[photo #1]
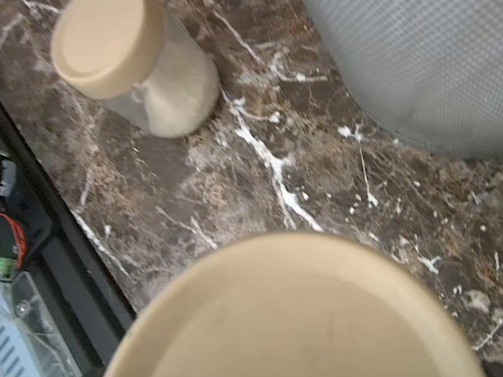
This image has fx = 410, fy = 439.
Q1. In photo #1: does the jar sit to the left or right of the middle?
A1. left

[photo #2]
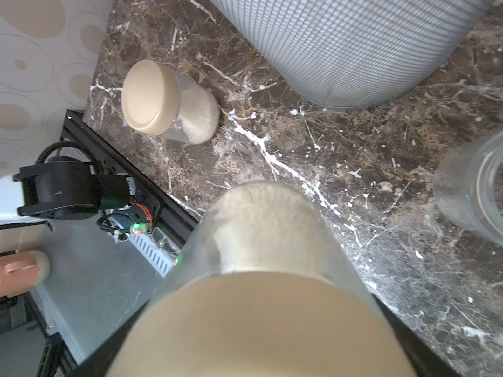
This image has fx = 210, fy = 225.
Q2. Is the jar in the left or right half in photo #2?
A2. left

